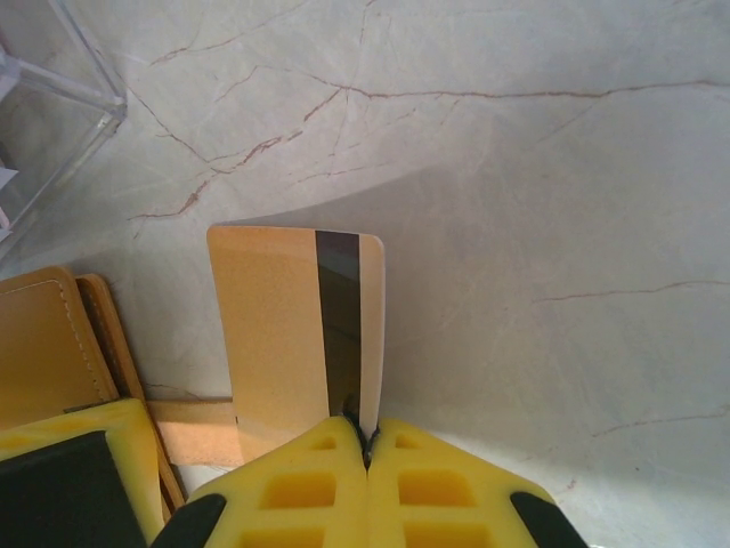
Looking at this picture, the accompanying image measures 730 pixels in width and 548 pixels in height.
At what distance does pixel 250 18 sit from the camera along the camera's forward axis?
88 mm

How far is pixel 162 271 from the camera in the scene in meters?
0.12

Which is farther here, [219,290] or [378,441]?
[219,290]

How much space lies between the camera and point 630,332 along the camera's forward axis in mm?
78

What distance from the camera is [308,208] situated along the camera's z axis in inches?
3.77

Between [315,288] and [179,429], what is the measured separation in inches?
2.74

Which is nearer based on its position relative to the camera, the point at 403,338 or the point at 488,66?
the point at 488,66

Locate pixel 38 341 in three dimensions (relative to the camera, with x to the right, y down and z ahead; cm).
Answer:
(-9.2, 1.9, 12.7)

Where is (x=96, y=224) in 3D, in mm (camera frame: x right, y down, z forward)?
(-73, -14, 123)

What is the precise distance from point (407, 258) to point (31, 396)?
0.12m

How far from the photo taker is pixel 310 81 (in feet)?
0.29

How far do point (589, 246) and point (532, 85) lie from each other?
29mm

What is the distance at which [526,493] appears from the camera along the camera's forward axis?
0.204 feet

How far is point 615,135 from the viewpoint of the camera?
0.07 meters

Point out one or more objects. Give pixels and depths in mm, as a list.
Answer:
- tan card [286,320]: 104 mm

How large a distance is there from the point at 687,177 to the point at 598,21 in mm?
28

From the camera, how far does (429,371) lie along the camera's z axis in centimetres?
9.6

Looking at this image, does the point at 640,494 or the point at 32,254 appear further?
the point at 32,254
